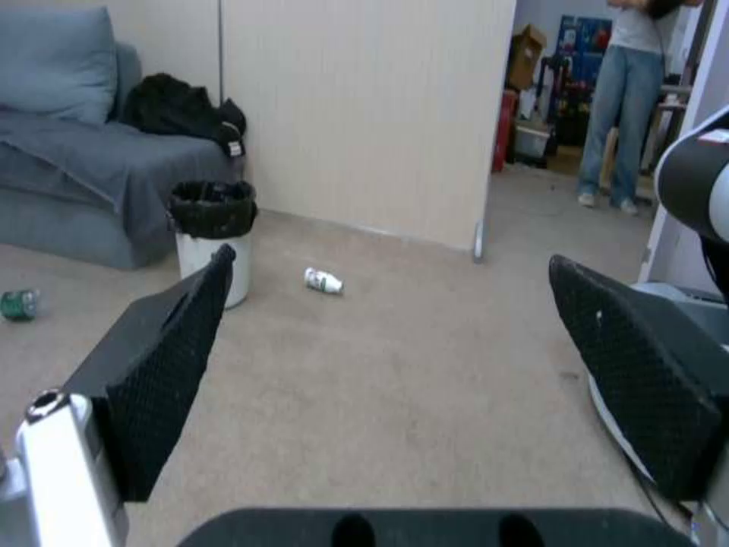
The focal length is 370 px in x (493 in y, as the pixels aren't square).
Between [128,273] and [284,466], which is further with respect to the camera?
[128,273]

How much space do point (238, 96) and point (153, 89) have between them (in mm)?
389

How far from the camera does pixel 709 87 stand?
1.142m

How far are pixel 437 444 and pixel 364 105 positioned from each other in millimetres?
1296

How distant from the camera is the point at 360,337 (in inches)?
43.85

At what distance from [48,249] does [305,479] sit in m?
1.239

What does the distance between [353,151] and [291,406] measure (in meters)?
1.178

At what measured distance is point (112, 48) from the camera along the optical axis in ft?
5.525

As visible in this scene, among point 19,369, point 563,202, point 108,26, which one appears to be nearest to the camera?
point 19,369

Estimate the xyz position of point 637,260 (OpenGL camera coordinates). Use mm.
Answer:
(1496, 66, -2018)

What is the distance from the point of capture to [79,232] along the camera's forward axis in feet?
4.146

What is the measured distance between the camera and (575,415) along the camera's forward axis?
0.930 m

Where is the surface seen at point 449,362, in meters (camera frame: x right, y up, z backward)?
(0.239, -0.183, -1.060)

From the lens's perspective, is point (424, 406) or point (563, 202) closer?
point (424, 406)

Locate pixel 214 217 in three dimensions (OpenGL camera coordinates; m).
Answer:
(-0.420, 0.123, -1.036)

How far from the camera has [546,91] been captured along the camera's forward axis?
6125mm

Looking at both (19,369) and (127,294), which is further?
(127,294)

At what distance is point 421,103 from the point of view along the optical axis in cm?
170.6

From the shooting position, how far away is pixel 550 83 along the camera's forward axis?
606.0cm

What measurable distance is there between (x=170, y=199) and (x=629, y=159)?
3288mm

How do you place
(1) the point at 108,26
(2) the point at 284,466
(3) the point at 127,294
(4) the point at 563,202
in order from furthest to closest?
1. (4) the point at 563,202
2. (1) the point at 108,26
3. (3) the point at 127,294
4. (2) the point at 284,466

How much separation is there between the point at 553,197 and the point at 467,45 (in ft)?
6.372

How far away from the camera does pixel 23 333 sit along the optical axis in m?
0.965
